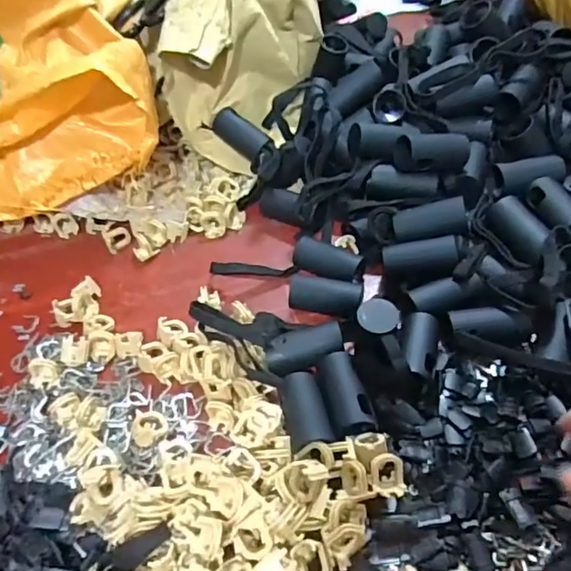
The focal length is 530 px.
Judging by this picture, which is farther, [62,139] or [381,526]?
[62,139]

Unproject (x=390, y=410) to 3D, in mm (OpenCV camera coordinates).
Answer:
(76, 90, 381)

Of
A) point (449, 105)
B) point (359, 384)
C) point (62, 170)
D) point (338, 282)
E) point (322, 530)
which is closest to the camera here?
point (322, 530)

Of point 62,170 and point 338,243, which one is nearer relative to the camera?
point 338,243

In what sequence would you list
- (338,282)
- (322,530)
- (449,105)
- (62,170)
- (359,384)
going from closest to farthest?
1. (322,530)
2. (359,384)
3. (338,282)
4. (449,105)
5. (62,170)

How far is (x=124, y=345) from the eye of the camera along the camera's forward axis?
0.44 m

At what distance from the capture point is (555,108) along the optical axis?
49.6cm

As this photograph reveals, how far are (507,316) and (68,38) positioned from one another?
49.6 centimetres

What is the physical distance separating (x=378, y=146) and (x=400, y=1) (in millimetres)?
446

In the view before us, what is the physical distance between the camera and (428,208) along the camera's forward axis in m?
0.44

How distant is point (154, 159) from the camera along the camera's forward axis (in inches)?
22.14

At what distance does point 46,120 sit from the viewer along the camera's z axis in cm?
50.5

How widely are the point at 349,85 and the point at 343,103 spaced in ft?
0.07

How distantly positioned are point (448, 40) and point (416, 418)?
0.45 metres

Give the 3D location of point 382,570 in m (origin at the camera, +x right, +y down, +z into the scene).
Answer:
(0.059, 0.175, 0.322)

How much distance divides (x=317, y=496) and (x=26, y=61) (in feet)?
1.62

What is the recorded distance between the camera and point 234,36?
49.5 centimetres

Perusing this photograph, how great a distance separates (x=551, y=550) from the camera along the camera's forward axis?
31.5cm

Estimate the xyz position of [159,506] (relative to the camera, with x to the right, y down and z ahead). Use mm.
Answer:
(-81, 141, 337)

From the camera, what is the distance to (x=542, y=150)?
49.3 cm

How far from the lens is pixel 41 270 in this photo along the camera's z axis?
515 mm

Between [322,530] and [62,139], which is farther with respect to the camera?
[62,139]

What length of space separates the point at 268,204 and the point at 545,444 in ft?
1.03
